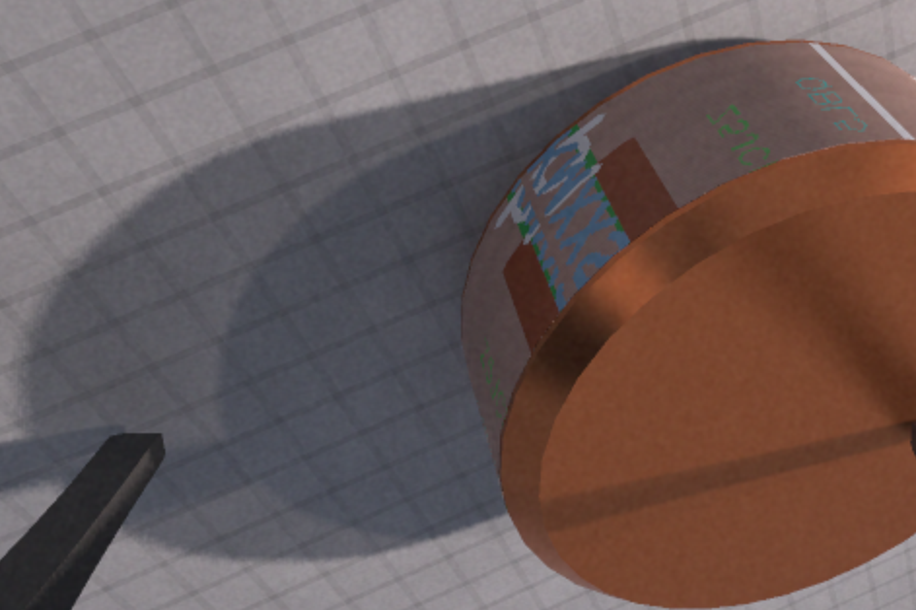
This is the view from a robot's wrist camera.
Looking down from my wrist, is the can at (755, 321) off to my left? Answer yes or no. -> No.
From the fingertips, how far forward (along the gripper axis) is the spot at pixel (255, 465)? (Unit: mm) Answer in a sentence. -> The fingertips would draw even with the spot at pixel (255, 465) after a forward move of 11 millimeters.
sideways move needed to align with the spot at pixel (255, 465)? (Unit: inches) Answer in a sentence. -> The sideways correction needed to align the end effector with the spot at pixel (255, 465) is 1.8 inches to the left.
